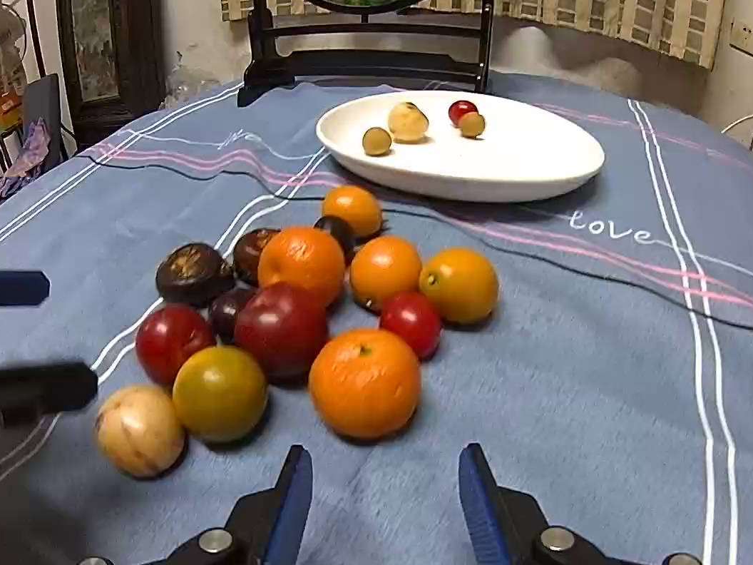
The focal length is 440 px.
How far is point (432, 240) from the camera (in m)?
0.265
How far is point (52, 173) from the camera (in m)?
0.398
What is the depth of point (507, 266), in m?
0.250
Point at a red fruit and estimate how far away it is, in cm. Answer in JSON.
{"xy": [408, 316], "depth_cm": 19.5}
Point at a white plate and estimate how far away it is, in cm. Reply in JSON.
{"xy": [530, 155], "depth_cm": 36.8}
